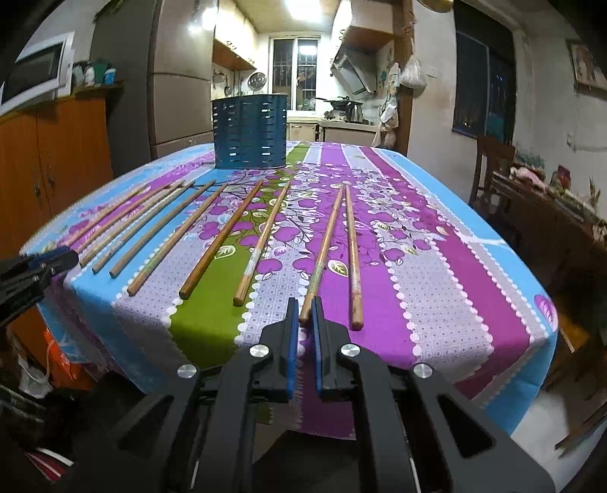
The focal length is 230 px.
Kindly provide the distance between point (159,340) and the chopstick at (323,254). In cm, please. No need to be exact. About 13 cm.
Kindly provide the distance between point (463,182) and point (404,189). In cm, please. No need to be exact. About 167 cm.
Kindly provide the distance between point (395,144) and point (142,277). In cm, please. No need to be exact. About 170 cm.
